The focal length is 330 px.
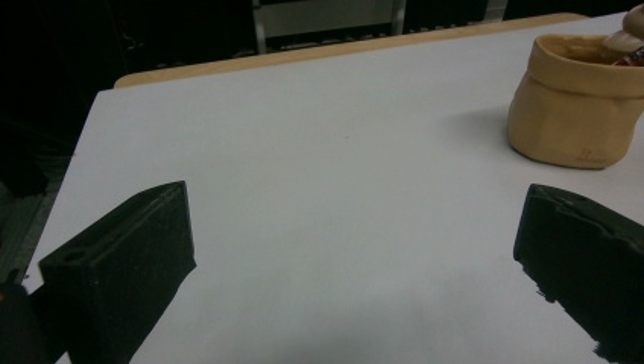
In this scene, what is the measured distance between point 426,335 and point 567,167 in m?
0.19

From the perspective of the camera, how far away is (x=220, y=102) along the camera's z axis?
348 mm

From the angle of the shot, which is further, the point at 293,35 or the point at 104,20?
the point at 293,35

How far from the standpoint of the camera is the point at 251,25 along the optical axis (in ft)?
5.58

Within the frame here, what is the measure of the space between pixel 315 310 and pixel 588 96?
0.22m

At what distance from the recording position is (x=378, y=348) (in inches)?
6.15

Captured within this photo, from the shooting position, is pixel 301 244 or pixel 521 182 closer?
pixel 301 244

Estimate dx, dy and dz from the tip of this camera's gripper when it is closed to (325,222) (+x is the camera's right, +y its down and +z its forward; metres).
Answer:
(-0.007, 0.019, 0.104)

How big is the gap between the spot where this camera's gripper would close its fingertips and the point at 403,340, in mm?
88

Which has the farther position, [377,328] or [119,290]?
[377,328]

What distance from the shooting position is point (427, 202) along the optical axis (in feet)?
0.75

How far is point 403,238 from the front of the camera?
20.5cm

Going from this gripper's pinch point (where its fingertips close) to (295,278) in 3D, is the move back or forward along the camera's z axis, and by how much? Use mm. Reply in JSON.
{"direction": "forward", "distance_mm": 73}

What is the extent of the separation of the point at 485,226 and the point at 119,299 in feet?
0.68

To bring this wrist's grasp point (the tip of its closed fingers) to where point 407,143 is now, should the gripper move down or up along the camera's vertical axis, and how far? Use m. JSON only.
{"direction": "up", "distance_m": 0.041}

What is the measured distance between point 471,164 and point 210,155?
21.3cm

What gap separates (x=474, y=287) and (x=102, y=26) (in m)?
1.37

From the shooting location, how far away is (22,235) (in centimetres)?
107.2

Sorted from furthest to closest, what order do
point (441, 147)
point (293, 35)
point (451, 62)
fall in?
1. point (293, 35)
2. point (451, 62)
3. point (441, 147)

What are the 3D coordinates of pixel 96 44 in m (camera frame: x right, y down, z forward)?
(-0.771, -0.471, 1.116)

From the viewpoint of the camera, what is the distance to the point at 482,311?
168 millimetres

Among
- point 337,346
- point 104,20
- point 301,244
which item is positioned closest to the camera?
point 337,346

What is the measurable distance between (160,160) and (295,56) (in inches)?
11.41

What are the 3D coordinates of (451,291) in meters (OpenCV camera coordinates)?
(0.070, 0.059, 0.177)

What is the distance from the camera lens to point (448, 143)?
0.918 ft

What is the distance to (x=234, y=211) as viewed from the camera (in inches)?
8.97

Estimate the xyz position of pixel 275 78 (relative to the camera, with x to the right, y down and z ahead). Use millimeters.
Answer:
(-55, -123, 389)
